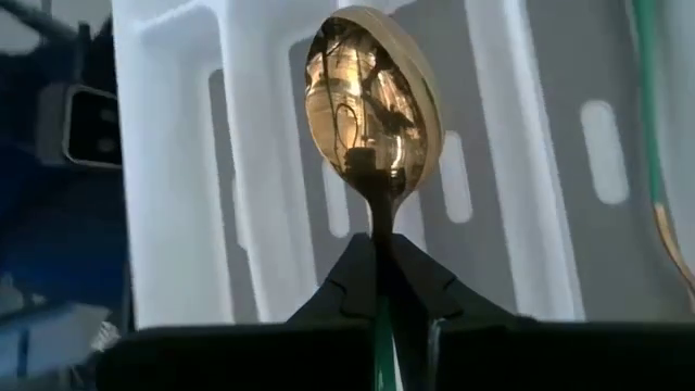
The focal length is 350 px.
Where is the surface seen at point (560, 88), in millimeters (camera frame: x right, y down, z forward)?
(89, -45, 147)

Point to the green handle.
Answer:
(380,348)

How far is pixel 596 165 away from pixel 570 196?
0.59 inches

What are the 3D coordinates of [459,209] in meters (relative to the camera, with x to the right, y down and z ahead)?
(0.051, 0.006, 0.160)

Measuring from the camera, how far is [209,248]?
0.190 m

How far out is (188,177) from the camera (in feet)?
0.610

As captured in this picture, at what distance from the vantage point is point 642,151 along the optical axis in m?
0.135

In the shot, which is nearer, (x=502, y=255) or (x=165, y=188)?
(x=502, y=255)

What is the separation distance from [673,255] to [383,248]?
119 mm

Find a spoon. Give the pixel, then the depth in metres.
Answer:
(373, 99), 0.097 metres

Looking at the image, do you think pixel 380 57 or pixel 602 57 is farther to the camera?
pixel 602 57

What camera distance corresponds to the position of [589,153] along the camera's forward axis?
0.142 m

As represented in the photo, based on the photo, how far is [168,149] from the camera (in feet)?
0.590

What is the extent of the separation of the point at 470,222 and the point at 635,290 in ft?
0.213

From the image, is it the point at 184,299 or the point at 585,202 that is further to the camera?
the point at 184,299

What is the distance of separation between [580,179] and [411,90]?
93mm

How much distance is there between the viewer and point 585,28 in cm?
14.4

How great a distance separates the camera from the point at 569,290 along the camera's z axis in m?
0.144

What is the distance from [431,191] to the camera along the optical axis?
0.166 meters
